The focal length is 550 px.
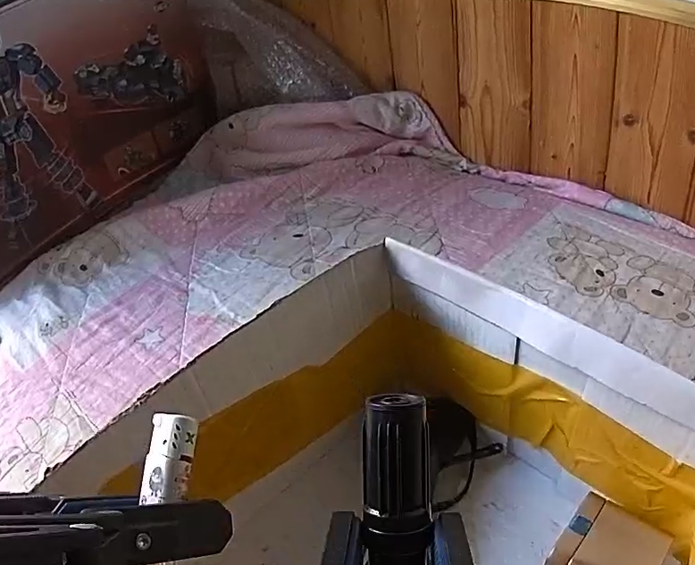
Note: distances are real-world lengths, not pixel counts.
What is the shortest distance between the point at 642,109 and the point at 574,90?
73mm

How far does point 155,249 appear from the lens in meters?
0.588

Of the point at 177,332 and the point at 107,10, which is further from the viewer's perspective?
the point at 107,10

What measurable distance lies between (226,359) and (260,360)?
0.021 metres

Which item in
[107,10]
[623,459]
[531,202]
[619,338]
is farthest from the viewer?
[107,10]

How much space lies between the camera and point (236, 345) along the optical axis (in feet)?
0.843

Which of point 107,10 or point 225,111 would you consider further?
point 225,111

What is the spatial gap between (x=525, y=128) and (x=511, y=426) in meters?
0.386

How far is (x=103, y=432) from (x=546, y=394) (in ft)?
0.699

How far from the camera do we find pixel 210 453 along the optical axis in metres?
0.269

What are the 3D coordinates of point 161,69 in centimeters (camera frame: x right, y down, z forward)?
(-26.1, -30.8, 70.6)

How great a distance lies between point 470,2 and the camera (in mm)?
526

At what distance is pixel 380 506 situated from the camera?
10.7 cm

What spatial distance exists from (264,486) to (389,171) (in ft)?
1.386

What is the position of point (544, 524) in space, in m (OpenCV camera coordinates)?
(0.110, 0.133, 0.272)

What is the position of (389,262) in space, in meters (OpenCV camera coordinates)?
(0.023, -0.011, 0.308)

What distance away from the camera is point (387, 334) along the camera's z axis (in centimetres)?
33.7

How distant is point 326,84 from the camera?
666mm

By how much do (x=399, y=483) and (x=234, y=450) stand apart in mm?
194

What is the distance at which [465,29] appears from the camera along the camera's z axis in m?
0.549

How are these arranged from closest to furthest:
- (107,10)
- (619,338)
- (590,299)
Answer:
(619,338) < (590,299) < (107,10)

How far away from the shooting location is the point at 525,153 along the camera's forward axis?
1.920 ft

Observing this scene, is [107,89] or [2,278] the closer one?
[2,278]
